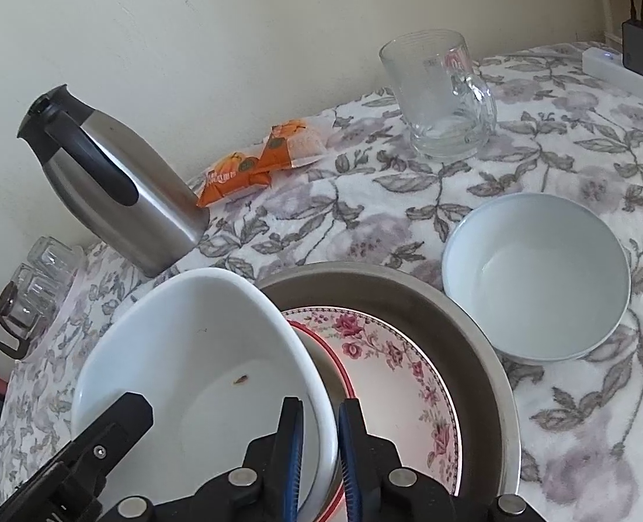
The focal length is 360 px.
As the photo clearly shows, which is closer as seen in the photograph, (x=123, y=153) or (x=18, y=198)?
(x=123, y=153)

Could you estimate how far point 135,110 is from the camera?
485 mm

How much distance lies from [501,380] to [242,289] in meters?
0.119

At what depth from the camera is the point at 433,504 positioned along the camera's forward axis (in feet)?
0.196

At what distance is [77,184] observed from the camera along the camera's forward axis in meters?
0.325

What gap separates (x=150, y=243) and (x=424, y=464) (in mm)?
375

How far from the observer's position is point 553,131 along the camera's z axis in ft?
0.948

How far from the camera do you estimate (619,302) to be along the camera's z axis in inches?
5.51

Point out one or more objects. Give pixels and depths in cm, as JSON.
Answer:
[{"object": "steel basin", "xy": [468, 326], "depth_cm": 16.4}, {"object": "floral plate", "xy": [400, 369], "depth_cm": 18.2}]

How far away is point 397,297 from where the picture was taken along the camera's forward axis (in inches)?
7.74

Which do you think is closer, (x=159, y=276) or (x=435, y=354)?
(x=435, y=354)

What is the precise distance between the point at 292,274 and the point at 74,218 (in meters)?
0.620

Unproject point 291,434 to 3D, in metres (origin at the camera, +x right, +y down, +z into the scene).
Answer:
(-0.008, 0.046, 0.088)

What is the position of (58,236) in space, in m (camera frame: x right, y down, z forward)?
(-0.567, -0.075, 0.630)

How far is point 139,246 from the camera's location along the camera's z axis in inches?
15.54

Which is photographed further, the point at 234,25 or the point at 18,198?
the point at 18,198

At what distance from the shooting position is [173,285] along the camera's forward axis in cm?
13.3

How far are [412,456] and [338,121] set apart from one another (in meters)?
0.418
